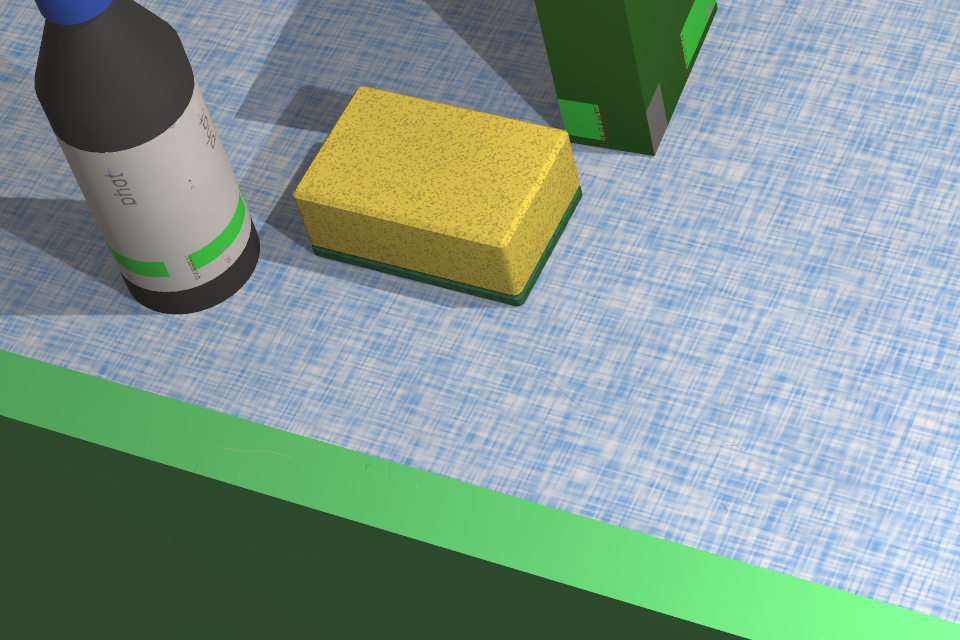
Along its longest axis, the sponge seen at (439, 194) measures 10.5 cm.
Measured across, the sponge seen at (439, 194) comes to 7.1 cm.
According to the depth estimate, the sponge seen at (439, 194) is 98.4 cm from the camera.
